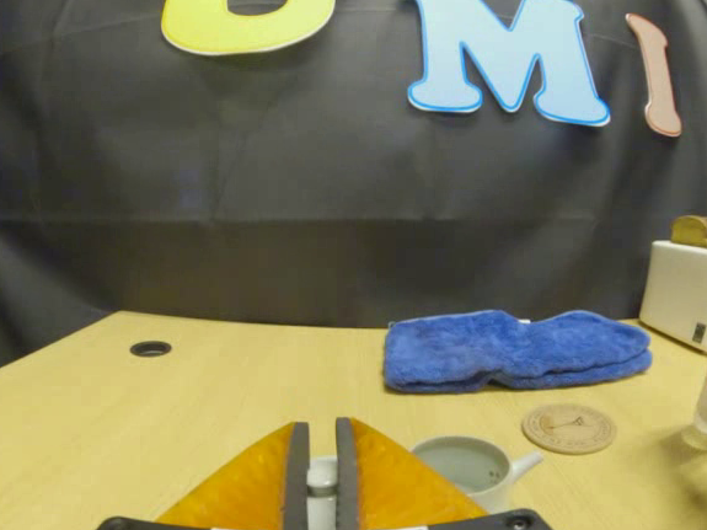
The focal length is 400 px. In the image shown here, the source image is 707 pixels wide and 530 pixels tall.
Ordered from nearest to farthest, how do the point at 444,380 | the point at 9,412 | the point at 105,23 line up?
1. the point at 9,412
2. the point at 444,380
3. the point at 105,23

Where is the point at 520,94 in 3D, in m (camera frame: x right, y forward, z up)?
(0.286, 0.557, 0.316)

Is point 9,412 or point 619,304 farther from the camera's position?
point 619,304

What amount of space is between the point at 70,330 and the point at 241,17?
0.699m

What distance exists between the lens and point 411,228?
0.594 m

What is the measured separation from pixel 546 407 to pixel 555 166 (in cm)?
44.5

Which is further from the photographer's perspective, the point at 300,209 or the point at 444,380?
the point at 300,209

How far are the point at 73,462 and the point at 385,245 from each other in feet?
1.686

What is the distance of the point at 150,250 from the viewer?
0.574 metres

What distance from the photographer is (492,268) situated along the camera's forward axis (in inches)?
24.50

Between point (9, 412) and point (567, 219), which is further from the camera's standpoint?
point (567, 219)

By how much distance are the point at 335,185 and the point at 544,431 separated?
0.458 metres

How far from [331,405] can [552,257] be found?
18.58 inches

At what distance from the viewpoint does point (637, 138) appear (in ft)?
1.836

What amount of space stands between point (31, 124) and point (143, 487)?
27.00 inches

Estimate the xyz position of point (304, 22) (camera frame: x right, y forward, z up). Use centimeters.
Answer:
(-6.9, 51.9, 44.2)

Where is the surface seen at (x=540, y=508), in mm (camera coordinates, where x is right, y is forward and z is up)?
(137, 203, -194)

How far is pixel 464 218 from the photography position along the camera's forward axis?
595 millimetres

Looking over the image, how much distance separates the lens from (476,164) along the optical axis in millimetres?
581

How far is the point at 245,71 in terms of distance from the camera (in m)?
0.532

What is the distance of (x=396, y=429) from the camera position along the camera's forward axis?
33.2cm

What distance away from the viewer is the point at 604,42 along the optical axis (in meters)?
0.541

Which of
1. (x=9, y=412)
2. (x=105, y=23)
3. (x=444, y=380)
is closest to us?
(x=9, y=412)
